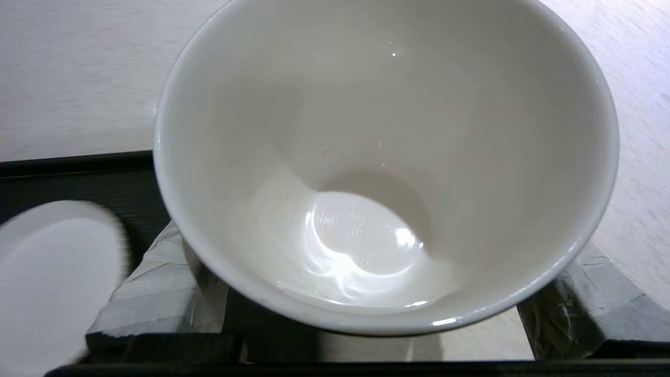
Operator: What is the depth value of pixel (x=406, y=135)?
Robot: 5.0 inches.
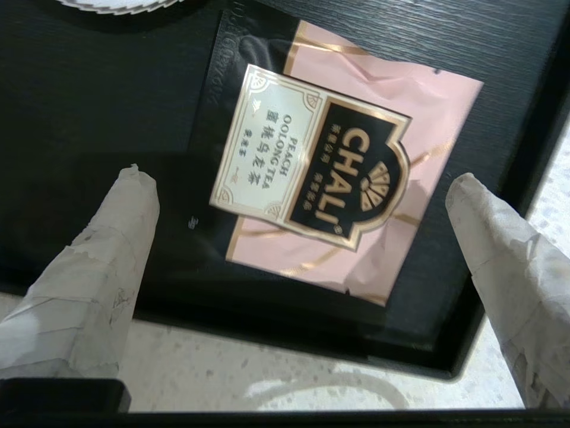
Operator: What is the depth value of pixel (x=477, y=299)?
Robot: 6.1 inches.
